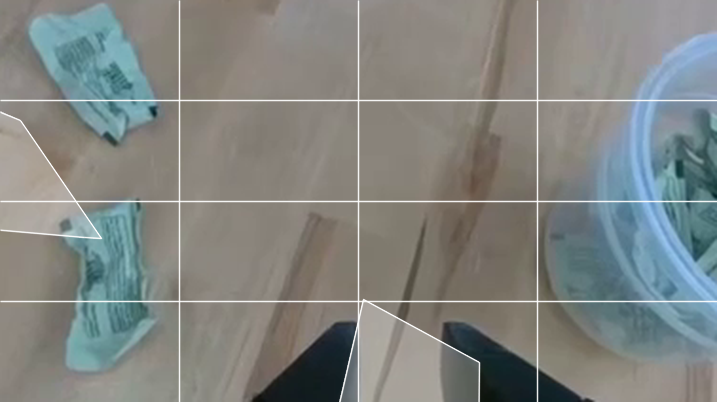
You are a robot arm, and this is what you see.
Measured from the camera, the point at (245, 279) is 221mm away.
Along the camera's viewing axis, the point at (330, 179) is 243mm out.
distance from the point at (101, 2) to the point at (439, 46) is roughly 142mm
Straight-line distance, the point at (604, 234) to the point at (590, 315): 45mm.
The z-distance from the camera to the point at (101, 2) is 254mm.
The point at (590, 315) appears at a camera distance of 221mm.
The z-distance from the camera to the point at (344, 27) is 274mm.
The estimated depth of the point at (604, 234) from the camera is 190mm.
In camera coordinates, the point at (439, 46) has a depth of 280mm.
